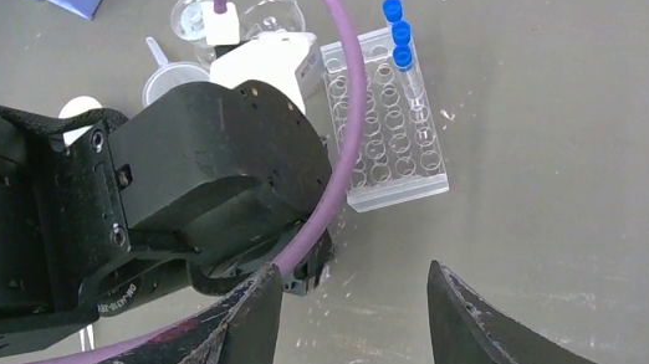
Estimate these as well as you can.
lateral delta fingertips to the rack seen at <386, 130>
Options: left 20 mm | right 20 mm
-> right 20 mm
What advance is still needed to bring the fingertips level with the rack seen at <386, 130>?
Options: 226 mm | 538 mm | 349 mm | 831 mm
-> 226 mm
